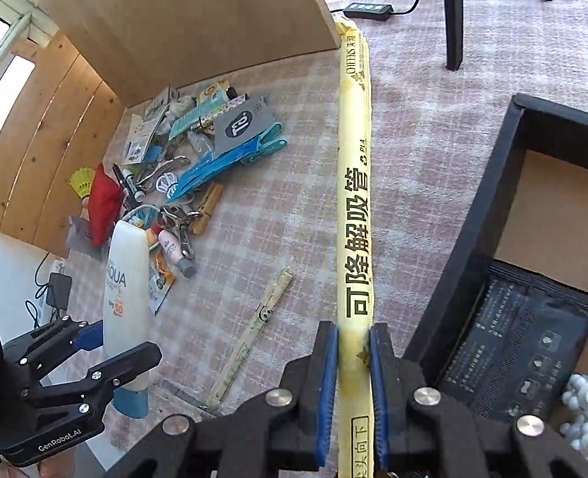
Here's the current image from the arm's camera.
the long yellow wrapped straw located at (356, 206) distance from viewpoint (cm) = 12.6
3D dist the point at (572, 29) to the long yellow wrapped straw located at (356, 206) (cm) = 30.9
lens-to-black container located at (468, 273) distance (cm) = 16.9
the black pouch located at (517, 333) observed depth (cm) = 15.7
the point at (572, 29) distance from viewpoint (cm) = 19.4
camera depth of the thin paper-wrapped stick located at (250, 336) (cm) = 28.0
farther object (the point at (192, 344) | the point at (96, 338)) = point at (192, 344)
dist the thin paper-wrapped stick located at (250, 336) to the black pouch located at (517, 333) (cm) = 20.7
